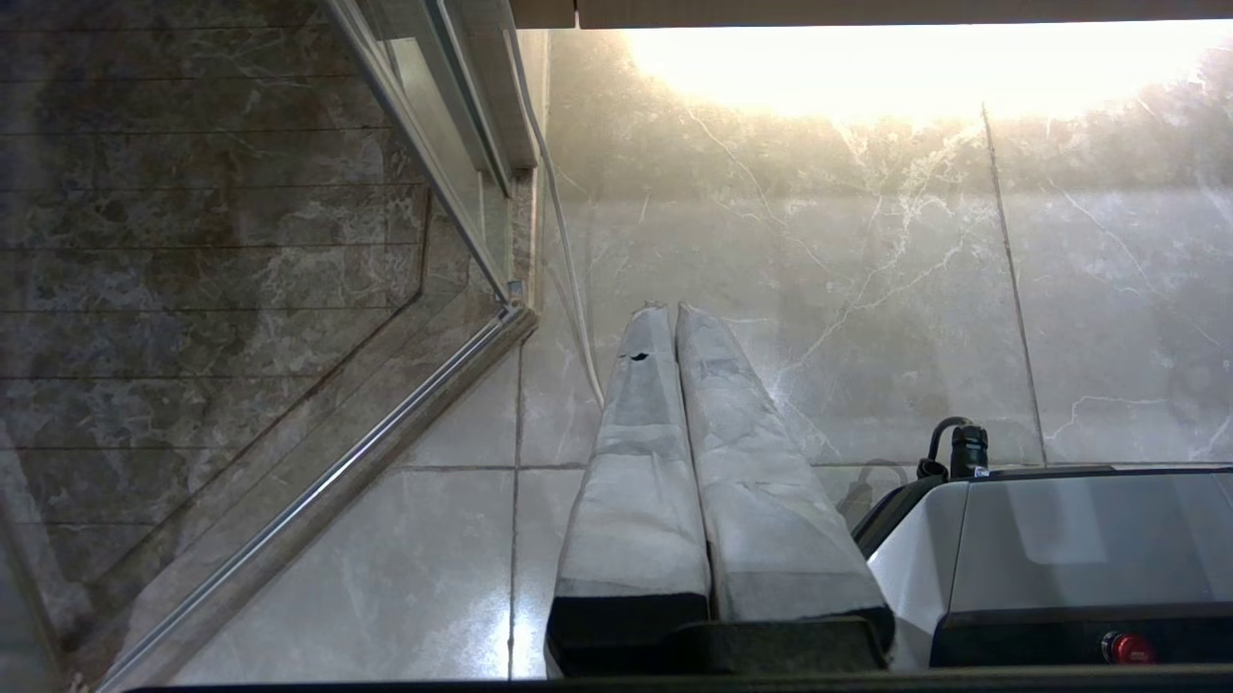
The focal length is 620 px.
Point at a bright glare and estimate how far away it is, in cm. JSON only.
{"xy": [1051, 70], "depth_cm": 79.8}
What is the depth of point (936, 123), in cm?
78.0
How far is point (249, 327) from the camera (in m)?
0.693
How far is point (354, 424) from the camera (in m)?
0.649
